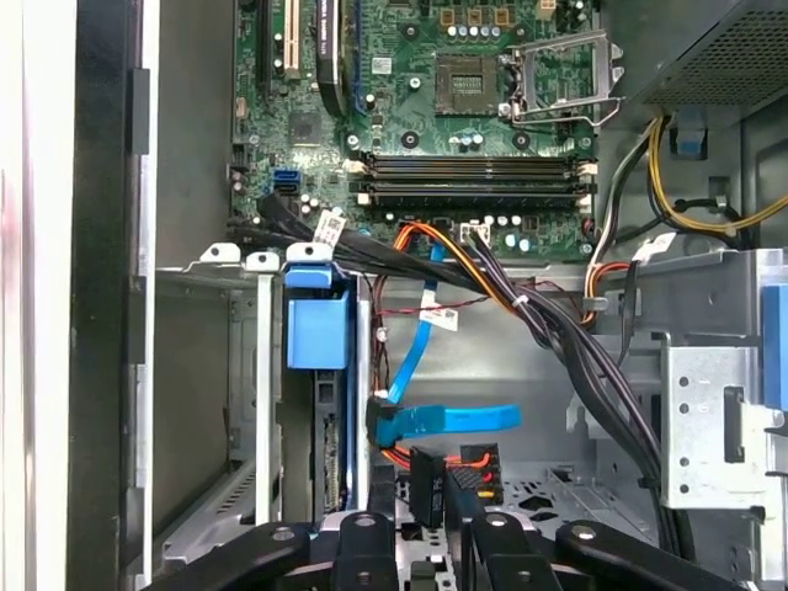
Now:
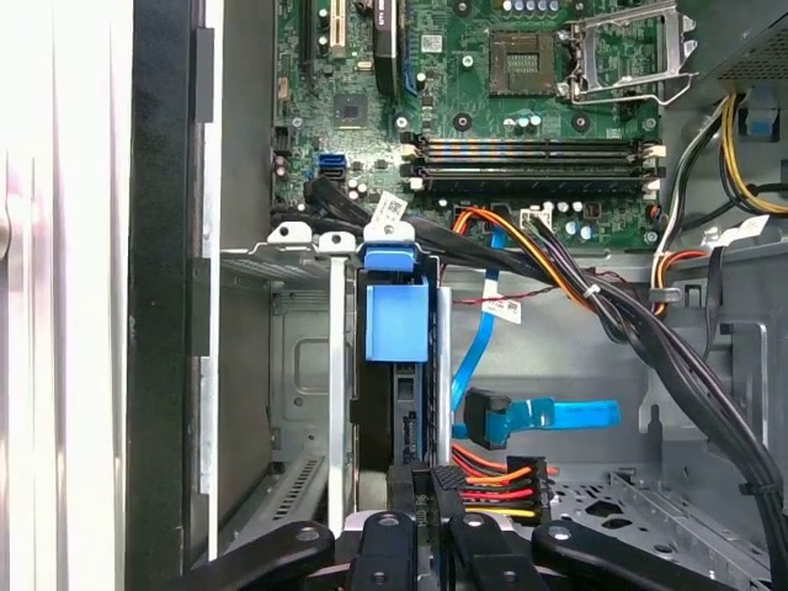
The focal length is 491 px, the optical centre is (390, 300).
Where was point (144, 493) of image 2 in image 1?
[84, 486]
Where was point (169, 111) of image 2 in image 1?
[107, 145]
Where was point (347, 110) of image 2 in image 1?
[302, 128]
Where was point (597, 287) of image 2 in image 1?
[526, 297]
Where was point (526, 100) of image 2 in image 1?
[470, 119]
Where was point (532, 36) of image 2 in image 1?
[476, 59]
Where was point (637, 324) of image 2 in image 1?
[559, 332]
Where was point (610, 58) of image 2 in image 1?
[548, 81]
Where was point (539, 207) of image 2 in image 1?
[479, 221]
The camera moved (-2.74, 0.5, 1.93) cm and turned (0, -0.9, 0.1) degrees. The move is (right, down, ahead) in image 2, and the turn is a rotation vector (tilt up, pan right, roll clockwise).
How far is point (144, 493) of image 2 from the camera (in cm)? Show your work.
Match in image 1: (84, 486)
Lens distortion: small
Without the rotation = (84, 486) rotated by (0, 0.9, -0.1) degrees = (95, 485)
Disparity in x = 95 - 144 = -49 px
Pixels from centre = 95 - 390 = -295 px
Depth = (focal length · move right - pixels from centre · move ahead) / disparity = (491 · (-2.74) - (-295) · 1.93) / (-49) = (-1345.34 - (-569.35)) / (-49) = -775.99 / (-49) = 15.8 cm
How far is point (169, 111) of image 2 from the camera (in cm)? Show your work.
Match in image 1: (107, 145)
Lens distortion: small
Without the rotation = (107, 145) rotated by (0, 0.9, -0.1) degrees = (117, 147)
Disparity in x = 117 - 169 = -52 px
Pixels from centre = 117 - 390 = -273 px
Depth = (focal length · move right - pixels from centre · move ahead) / disparity = (491 · (-2.74) - (-273) · 1.93) / (-52) = (-1345.34 - (-526.89)) / (-52) = -818.45 / (-52) = 15.7 cm
